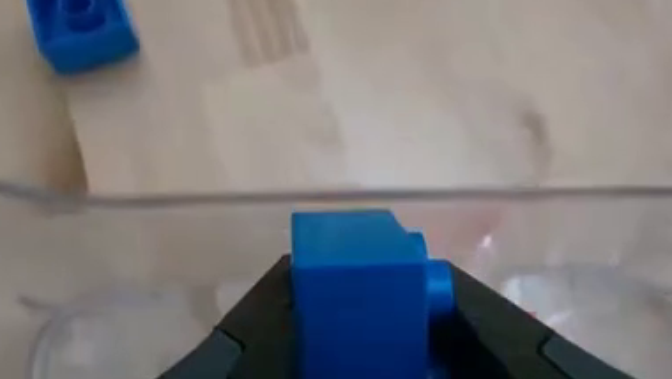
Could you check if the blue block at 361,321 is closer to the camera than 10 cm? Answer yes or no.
Yes.
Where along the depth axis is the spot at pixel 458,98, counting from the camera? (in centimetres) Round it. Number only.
22
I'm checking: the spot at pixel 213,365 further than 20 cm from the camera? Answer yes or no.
No.
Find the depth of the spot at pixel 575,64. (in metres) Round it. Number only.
0.23
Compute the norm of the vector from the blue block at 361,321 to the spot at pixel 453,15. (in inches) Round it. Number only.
7
